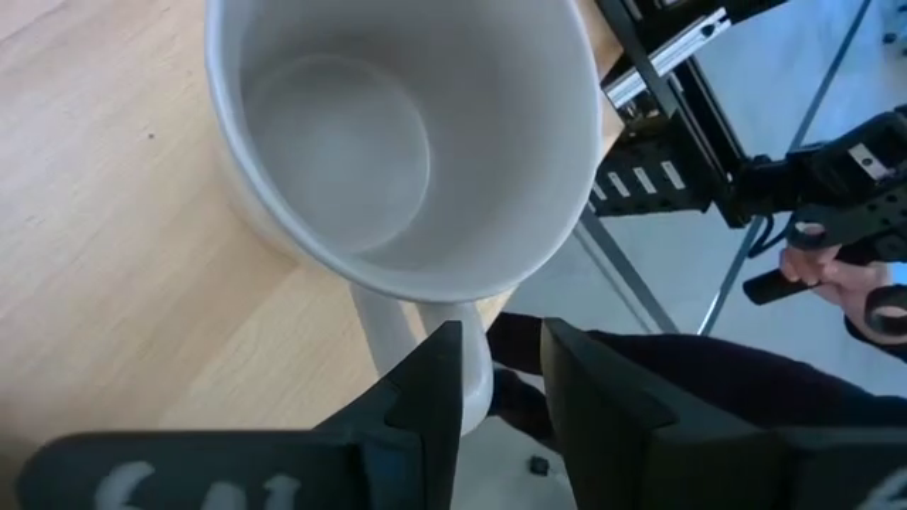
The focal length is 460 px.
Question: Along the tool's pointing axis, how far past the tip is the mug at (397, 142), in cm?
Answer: The mug at (397, 142) is 11 cm ahead.

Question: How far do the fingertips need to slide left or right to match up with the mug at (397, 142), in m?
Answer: Around 0.04 m left.

